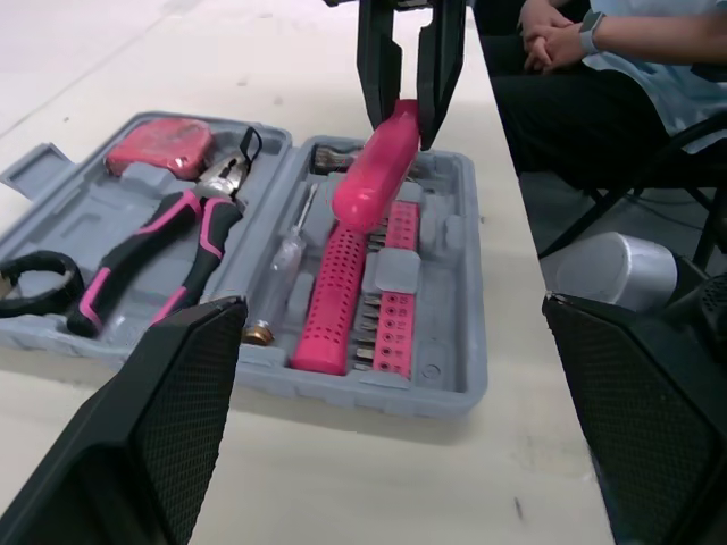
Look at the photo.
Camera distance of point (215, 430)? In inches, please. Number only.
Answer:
3.3
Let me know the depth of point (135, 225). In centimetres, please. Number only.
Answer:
25.1
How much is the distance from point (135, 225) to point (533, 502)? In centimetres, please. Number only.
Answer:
24.1
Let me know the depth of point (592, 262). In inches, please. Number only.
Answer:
14.5
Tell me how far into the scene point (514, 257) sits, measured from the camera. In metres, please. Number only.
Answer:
0.272
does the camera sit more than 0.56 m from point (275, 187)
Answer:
no
